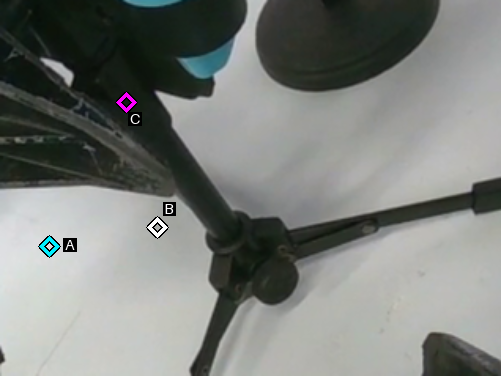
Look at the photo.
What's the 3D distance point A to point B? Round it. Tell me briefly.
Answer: It comes to 8 cm.
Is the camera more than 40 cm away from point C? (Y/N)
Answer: N
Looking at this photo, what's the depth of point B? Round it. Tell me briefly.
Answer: About 41 cm from the camera.
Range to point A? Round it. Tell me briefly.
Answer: Roughly 44 cm from the viewpoint.
